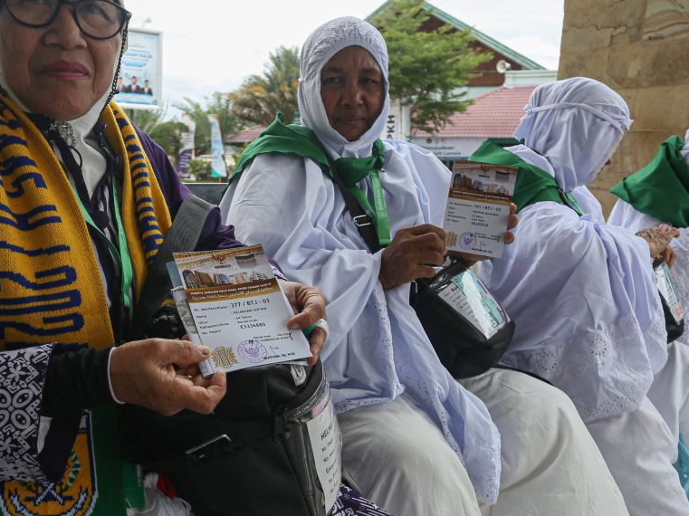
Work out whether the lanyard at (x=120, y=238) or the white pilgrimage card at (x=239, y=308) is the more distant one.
lanyard
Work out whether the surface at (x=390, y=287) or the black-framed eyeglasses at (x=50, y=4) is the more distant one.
surface at (x=390, y=287)
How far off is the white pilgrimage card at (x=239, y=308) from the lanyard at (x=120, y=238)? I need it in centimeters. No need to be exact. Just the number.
22
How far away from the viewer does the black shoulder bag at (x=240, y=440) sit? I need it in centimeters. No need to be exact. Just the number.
77
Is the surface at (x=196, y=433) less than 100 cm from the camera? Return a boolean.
True
